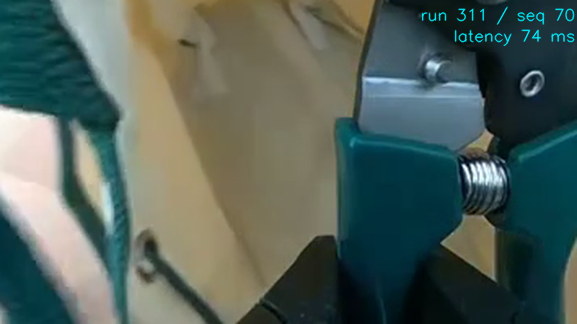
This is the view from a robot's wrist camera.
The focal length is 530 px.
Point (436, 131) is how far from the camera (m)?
0.088 m.
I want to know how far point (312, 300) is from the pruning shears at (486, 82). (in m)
Just about 0.048 m.
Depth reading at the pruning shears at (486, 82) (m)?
Roughly 0.090 m from the viewpoint.
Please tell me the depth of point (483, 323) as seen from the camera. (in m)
Somewhere near 0.067 m.
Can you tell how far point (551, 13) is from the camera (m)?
About 0.086 m.
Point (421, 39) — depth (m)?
0.085 m.
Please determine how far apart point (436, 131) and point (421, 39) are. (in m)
0.015 m or so.
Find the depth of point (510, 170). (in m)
It's about 0.092 m away.
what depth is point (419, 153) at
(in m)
It's about 0.085 m away.
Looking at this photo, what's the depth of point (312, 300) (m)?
Somewhere near 0.076 m.
